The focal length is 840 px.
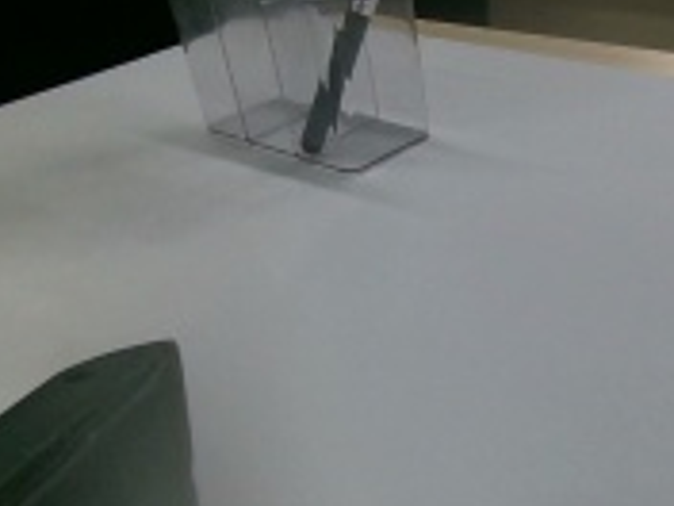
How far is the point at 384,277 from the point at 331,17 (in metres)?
0.135

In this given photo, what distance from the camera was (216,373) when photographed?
298 millimetres

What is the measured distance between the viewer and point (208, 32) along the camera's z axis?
1.492 ft

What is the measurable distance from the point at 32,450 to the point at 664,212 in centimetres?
30.9

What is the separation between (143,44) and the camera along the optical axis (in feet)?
3.251

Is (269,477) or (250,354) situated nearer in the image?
(269,477)

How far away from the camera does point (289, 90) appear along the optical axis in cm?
42.4

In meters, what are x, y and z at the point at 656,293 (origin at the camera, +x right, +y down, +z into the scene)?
(0.114, 0.014, 0.284)

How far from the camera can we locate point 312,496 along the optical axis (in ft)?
0.773

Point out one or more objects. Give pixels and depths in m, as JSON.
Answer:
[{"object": "organiser", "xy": [285, 47], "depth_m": 0.409}]

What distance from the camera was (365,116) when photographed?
0.419 metres

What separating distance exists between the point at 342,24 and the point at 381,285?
13.8 cm

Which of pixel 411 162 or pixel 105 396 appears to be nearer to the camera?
pixel 105 396

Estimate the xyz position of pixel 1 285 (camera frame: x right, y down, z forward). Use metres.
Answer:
(-0.136, 0.015, 0.384)

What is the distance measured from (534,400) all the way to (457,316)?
56 mm

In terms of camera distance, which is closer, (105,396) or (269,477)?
(105,396)

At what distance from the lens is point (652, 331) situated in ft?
0.873

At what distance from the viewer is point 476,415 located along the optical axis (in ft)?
0.817
